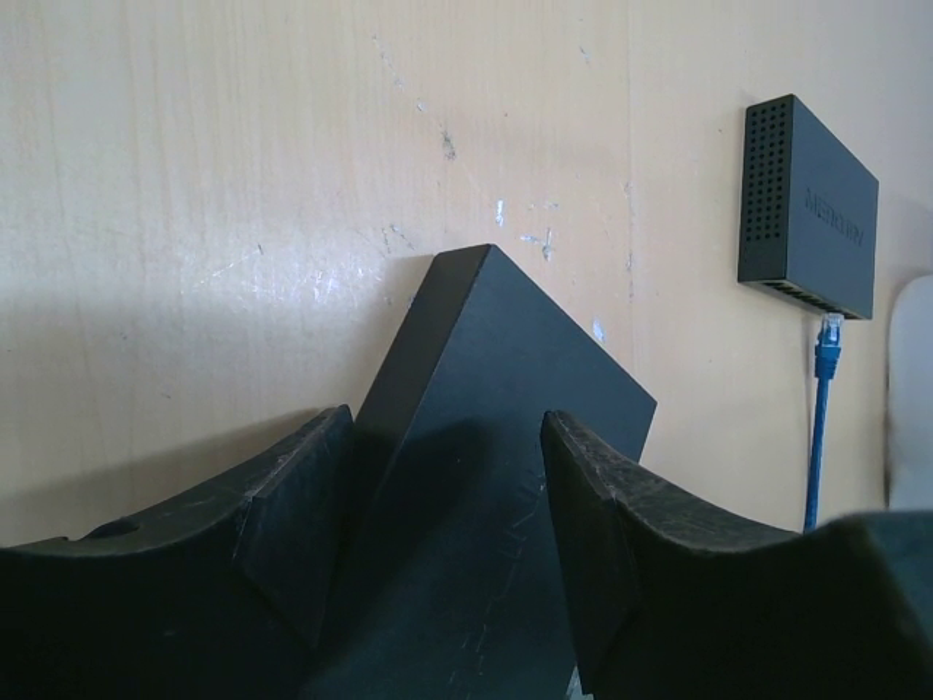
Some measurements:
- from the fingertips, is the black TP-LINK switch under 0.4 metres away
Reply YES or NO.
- YES
